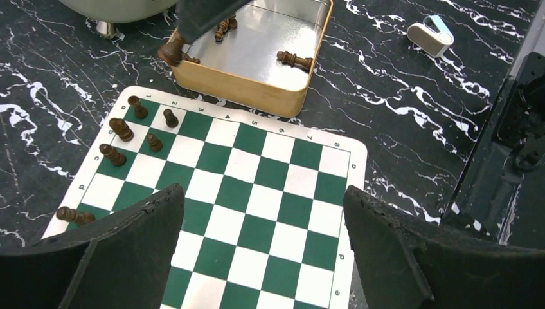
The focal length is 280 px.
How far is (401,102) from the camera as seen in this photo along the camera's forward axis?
39.8cm

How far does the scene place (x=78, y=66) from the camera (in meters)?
0.38

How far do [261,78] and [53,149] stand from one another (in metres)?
0.28

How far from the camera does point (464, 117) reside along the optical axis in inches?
15.63

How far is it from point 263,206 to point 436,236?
0.25m

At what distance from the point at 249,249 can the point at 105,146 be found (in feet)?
0.63

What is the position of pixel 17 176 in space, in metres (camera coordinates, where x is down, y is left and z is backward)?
(0.023, 0.291, -0.319)

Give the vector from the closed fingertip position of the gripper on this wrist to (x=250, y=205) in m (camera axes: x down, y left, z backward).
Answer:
(0.038, 0.017, -0.174)

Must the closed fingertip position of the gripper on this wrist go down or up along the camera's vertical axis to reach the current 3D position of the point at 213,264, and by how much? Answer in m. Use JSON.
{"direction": "down", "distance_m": 0.096}

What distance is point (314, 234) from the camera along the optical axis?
1.039ft

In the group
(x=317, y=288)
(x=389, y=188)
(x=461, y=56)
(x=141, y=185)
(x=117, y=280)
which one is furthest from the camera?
(x=461, y=56)

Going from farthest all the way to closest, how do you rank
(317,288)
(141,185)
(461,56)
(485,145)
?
(461,56) > (485,145) > (141,185) > (317,288)

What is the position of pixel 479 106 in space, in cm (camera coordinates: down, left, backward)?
(-7.5, -31.4, -40.6)

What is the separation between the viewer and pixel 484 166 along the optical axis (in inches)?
14.51

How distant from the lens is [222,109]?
14.58 inches

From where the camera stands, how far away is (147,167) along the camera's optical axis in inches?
13.11

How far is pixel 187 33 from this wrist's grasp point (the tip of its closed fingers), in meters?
0.11

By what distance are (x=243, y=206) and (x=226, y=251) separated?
5.3 cm

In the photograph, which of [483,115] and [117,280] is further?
[483,115]

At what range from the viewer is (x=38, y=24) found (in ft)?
1.34

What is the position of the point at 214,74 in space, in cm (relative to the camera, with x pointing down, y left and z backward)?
(-9.9, 6.3, -33.6)

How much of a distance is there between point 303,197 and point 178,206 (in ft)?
0.70

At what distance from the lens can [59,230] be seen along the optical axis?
0.30 meters

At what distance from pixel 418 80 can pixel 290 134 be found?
22.4cm

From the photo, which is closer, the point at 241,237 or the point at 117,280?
the point at 117,280

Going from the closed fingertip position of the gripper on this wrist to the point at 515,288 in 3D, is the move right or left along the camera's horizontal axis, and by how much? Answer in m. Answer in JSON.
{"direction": "right", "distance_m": 0.047}
